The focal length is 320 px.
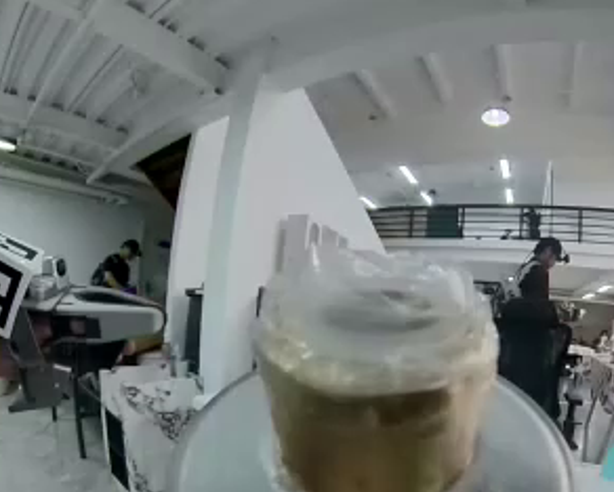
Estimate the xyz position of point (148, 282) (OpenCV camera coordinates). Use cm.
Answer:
(-251.6, 49.3, 494.0)

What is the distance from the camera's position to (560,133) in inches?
223.93

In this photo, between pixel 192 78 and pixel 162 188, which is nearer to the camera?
pixel 192 78

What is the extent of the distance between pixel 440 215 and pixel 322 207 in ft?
13.694

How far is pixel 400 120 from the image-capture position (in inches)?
301.12

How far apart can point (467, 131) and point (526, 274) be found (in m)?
6.057

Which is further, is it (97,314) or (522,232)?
(522,232)

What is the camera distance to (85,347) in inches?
11.51

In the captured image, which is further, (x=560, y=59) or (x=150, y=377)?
(x=560, y=59)

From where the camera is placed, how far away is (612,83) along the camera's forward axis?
13.814 ft

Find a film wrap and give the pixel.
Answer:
(375, 421)

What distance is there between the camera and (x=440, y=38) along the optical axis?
1.474m

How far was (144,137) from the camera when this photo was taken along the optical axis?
3053 millimetres

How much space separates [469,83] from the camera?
6.191m

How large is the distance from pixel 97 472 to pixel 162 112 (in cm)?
290.9

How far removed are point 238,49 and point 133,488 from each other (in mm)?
2823

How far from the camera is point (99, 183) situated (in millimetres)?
4291

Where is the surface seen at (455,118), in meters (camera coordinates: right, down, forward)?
(3.310, -3.135, 6.972)
